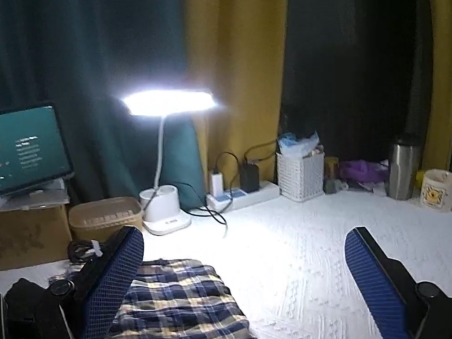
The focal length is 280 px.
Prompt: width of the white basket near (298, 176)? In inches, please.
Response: about 4.7 inches

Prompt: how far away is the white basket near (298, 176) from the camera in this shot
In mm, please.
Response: about 679 millimeters

